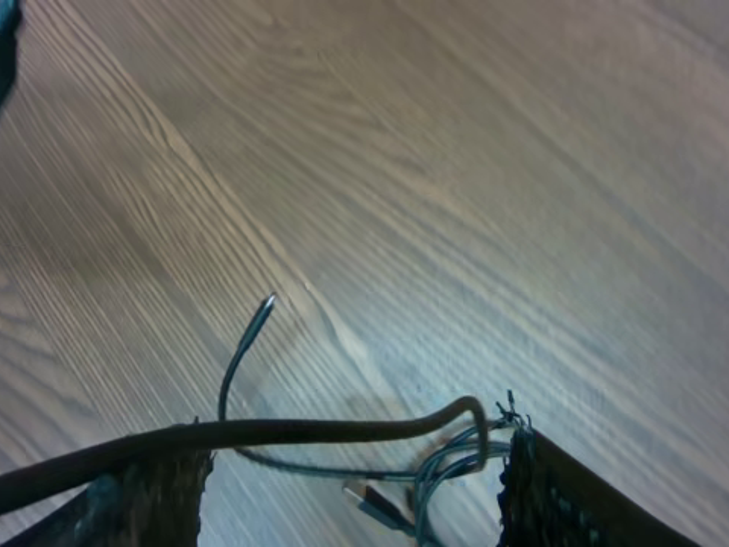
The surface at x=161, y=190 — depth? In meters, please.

Its depth is about 0.365m.

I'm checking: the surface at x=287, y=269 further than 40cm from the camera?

nope

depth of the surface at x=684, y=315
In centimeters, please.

About 33.1cm from the camera.

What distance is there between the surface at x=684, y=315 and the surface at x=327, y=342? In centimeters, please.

24.1cm or so.

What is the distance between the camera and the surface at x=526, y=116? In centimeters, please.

About 37.7cm.

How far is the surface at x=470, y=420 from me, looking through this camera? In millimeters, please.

Close to 314mm.

